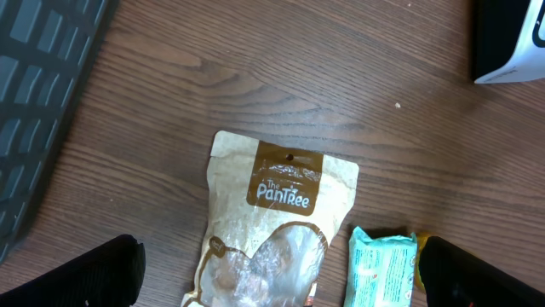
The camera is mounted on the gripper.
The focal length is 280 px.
Seen from the camera, is the motion right or left when the hand shifts sideways from where the packet at (383, 257) is to where the Pantree pouch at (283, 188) is? Answer in JSON. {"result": "left"}
Numbering the items starting from the image's left edge, which gets number 1, the Pantree pouch or the packet at (383, 257)? Answer in JSON. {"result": "the Pantree pouch"}
